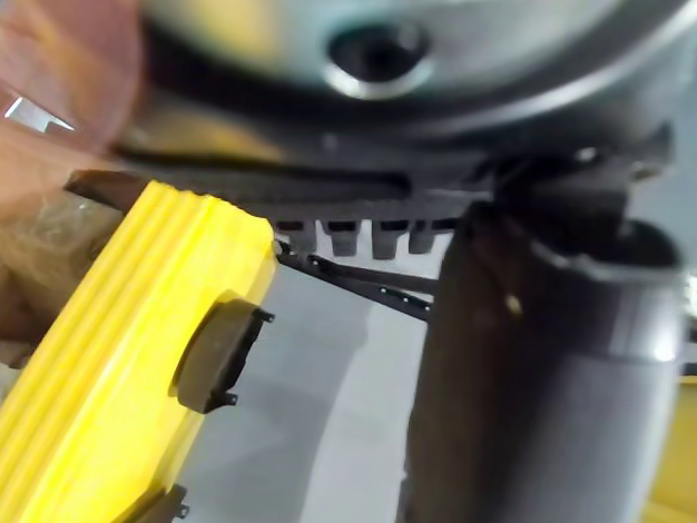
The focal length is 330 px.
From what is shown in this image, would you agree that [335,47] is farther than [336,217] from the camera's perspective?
No

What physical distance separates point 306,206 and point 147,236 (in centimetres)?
21.1

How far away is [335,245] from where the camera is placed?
0.110 meters

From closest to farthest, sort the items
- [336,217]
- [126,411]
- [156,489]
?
[336,217]
[126,411]
[156,489]

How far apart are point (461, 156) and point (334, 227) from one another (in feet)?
0.158

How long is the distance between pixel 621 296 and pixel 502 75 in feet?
0.103

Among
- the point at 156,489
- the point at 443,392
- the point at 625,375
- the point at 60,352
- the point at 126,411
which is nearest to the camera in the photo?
the point at 625,375

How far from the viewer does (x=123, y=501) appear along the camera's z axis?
35.2 centimetres

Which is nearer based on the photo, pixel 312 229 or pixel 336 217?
pixel 336 217

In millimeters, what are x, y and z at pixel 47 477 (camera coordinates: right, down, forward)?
(-177, 127, 193)

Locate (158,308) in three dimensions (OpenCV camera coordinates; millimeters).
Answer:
(-139, 36, 251)

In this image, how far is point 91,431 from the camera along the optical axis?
0.741 ft

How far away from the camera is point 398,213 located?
73 millimetres

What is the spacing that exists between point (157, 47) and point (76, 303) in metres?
0.235

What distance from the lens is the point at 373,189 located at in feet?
0.207

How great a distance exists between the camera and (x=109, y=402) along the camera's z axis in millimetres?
234

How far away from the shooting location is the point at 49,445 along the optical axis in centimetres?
19.5

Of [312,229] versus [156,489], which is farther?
[156,489]

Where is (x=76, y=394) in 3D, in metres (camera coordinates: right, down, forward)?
(-0.165, 0.081, 0.205)

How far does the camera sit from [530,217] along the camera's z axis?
50 millimetres

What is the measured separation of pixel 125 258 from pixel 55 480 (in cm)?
14.1

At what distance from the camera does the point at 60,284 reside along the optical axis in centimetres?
38.7

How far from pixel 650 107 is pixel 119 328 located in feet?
0.874
